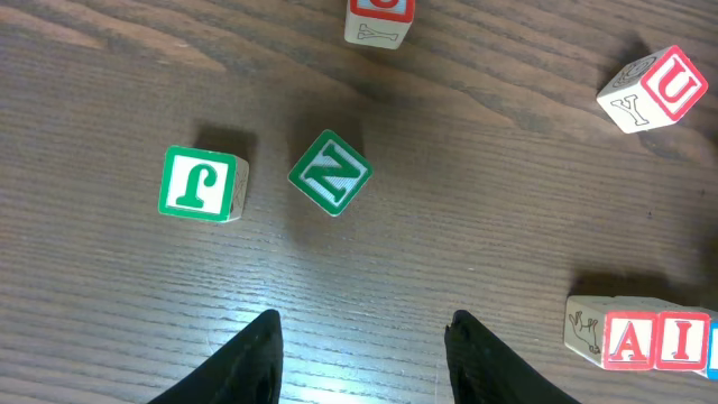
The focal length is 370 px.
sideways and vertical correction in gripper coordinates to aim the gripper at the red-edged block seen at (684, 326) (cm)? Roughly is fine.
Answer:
right: 17, down: 7
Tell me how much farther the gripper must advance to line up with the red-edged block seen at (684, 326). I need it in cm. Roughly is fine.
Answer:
7
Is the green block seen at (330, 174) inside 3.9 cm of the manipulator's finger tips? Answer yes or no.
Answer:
no
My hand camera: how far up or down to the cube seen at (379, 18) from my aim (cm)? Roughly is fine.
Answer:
up: 7
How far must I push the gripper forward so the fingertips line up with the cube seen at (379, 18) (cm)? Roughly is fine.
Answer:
12
